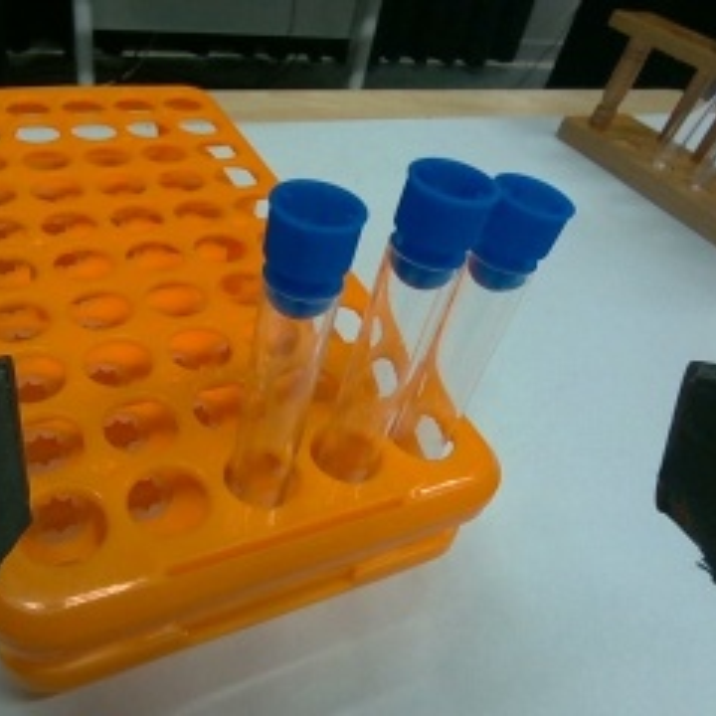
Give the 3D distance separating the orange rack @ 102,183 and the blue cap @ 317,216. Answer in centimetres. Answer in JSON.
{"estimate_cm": 15.5}
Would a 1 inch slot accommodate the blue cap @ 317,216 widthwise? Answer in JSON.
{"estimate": true}
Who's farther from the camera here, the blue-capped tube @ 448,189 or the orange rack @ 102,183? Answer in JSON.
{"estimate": "orange rack"}
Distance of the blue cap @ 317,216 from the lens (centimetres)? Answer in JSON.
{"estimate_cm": 10.6}
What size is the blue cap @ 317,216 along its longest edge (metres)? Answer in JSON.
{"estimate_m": 0.023}
